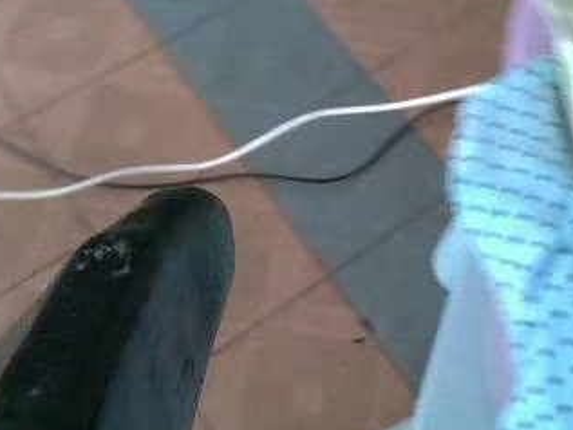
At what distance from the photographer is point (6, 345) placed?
0.07 meters

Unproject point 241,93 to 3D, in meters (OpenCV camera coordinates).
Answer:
(-0.054, -0.151, 0.918)

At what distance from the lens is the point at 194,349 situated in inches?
3.65

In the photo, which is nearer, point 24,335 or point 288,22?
point 24,335

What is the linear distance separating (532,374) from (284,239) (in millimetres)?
662

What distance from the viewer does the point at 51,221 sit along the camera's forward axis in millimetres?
887

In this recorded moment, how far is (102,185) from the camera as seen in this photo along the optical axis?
89.8 cm

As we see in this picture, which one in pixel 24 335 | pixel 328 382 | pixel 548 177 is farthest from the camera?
pixel 328 382

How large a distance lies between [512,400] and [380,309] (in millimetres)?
613

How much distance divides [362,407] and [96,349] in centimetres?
73.7

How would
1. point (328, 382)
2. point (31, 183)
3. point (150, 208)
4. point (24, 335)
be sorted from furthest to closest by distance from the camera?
point (31, 183) → point (328, 382) → point (150, 208) → point (24, 335)

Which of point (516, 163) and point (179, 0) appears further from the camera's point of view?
point (179, 0)

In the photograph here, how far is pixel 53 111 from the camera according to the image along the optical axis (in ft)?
3.08

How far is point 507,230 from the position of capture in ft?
0.68

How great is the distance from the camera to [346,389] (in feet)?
2.56

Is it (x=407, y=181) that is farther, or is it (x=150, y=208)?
(x=407, y=181)

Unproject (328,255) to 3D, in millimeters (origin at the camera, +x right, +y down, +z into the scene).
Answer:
(49, 46, 836)

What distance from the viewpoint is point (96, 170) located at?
0.90 metres

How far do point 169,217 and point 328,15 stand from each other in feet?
2.95

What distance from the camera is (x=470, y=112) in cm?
21.6

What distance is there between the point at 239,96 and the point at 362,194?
200mm

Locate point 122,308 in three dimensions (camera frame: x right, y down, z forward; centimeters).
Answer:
(-1.5, 0.8, 6.9)

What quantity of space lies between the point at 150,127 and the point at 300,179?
197 mm
